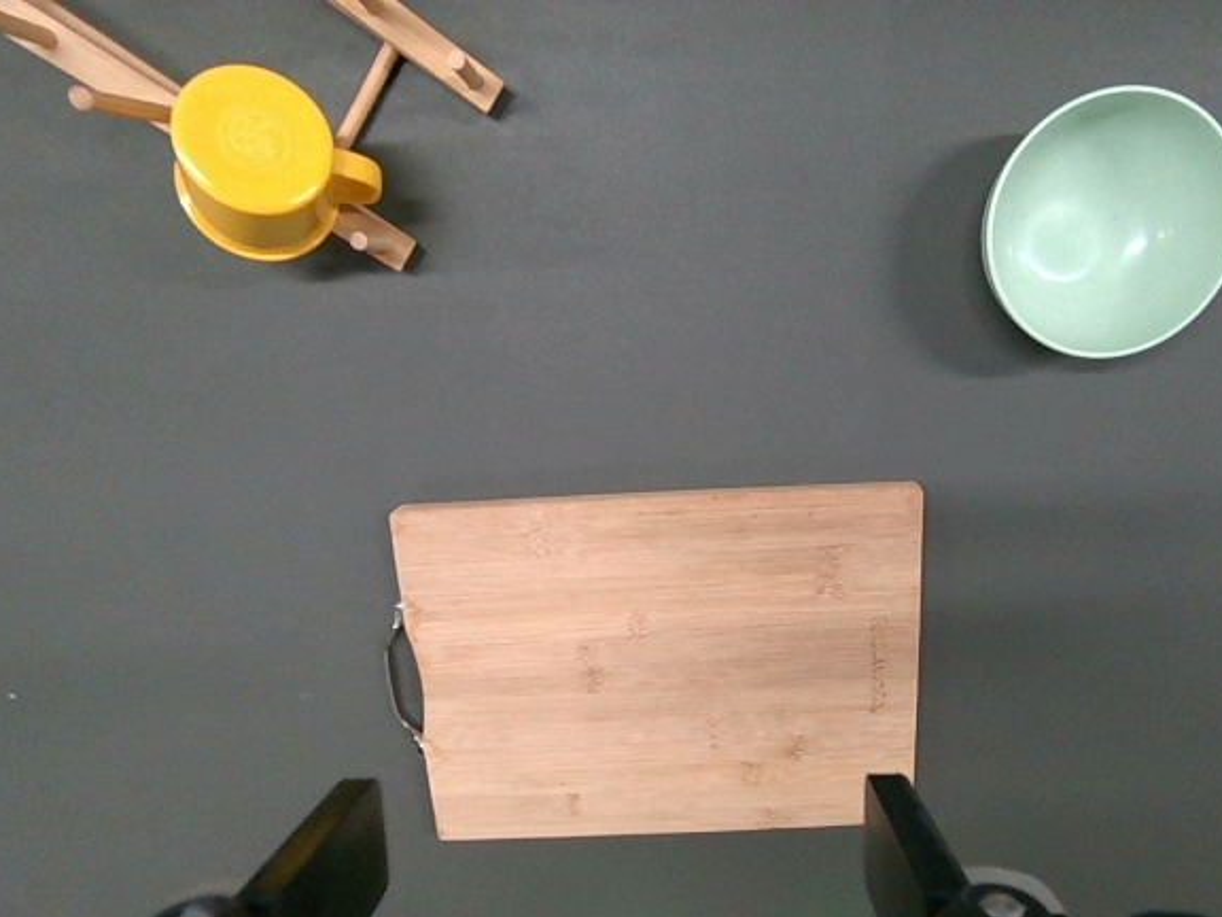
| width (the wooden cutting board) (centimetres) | 32.3 |
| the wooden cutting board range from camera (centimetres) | 53.4 |
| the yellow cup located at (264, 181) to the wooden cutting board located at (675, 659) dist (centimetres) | 34.8 |
